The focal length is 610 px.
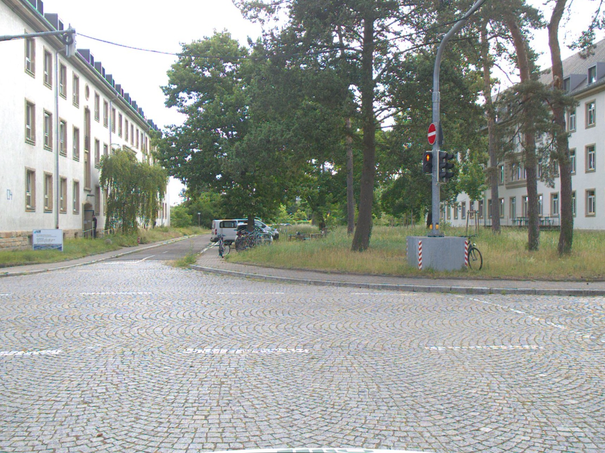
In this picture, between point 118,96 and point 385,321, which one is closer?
point 385,321

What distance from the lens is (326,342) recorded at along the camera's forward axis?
315 inches

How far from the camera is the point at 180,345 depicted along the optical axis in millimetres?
7676

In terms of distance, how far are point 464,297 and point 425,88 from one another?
9342 mm

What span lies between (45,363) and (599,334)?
727 centimetres

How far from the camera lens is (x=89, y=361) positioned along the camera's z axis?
681 cm

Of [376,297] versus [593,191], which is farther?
[593,191]

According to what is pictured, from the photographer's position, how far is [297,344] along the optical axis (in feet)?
25.7

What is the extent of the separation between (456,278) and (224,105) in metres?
22.0

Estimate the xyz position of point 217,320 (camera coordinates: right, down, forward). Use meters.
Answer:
(-1.34, 1.42, 9.63)

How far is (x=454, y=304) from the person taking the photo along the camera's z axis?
11.5 m

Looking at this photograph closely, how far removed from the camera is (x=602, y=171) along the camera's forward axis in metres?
49.2

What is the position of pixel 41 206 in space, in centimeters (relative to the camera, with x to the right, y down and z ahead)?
(-1472, -108, 3420)

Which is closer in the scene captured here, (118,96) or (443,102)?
(443,102)

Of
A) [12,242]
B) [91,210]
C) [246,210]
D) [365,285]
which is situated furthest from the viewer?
[91,210]

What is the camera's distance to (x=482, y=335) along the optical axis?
8579 mm

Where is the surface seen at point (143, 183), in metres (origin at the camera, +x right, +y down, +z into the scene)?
(-12.11, -3.13, 46.16)

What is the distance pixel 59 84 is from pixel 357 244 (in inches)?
903

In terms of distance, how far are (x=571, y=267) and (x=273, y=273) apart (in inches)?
343

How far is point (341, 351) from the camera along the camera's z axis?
24.4 ft

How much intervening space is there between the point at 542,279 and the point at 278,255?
9.40 meters

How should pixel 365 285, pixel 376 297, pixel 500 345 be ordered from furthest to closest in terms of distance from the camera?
pixel 365 285 > pixel 376 297 > pixel 500 345

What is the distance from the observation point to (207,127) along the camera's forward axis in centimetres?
3444
